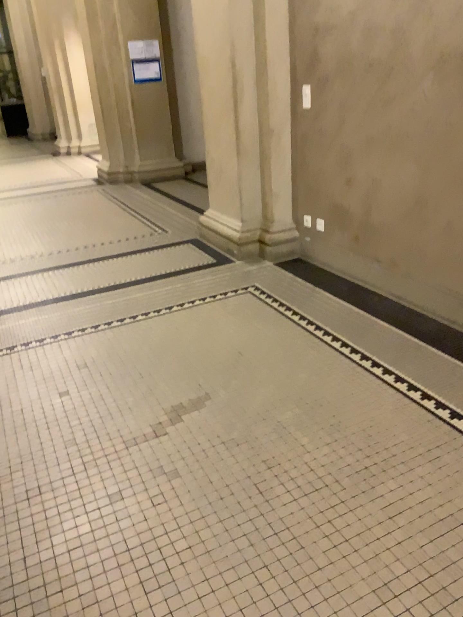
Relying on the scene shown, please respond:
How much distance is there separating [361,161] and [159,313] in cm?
158

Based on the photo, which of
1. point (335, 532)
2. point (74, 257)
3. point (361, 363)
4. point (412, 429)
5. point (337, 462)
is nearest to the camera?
point (335, 532)

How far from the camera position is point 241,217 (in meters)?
4.06

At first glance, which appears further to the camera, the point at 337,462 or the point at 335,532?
the point at 337,462

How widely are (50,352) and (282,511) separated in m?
1.70

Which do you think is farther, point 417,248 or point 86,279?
point 86,279

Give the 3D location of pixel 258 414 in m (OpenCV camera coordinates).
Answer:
(0.12, 0.49, 2.23)

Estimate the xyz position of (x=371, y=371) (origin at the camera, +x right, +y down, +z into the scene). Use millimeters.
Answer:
(676, 333, 2469)

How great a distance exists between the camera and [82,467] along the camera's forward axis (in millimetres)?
1974

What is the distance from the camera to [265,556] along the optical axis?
156 centimetres

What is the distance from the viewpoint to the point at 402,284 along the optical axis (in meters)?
3.12

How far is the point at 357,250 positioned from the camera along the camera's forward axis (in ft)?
11.3

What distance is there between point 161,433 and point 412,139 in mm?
2017

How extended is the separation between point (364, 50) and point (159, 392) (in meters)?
2.24

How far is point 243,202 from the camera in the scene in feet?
13.1

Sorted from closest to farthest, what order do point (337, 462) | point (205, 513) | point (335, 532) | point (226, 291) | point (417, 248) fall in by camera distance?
point (335, 532) < point (205, 513) < point (337, 462) < point (417, 248) < point (226, 291)

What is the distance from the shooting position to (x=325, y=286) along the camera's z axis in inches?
136

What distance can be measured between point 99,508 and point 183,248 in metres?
2.83

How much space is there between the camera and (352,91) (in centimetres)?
313

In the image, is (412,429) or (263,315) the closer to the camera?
(412,429)

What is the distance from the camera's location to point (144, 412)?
2293 millimetres

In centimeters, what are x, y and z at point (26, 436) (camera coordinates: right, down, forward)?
(-86, 57, 217)

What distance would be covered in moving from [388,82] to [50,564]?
2787mm
